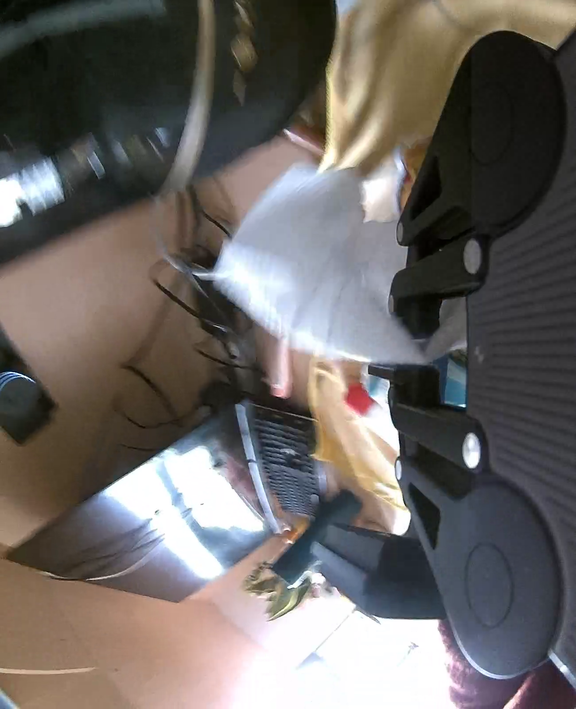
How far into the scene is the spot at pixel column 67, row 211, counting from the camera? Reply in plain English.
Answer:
About 12.0 cm.
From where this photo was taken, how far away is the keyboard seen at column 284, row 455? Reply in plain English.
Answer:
58.6 cm from the camera.
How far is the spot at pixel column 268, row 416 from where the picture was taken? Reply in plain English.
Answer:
Depth: 53.7 cm.
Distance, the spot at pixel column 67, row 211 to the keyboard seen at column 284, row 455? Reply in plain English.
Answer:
~54.0 cm
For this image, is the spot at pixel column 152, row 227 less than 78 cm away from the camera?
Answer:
yes
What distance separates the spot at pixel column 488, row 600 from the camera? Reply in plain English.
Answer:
I'd estimate 3.8 cm.
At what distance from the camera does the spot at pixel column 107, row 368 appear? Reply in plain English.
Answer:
41.5 cm.
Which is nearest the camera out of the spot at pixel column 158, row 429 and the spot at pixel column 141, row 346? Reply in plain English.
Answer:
Looks like the spot at pixel column 141, row 346.
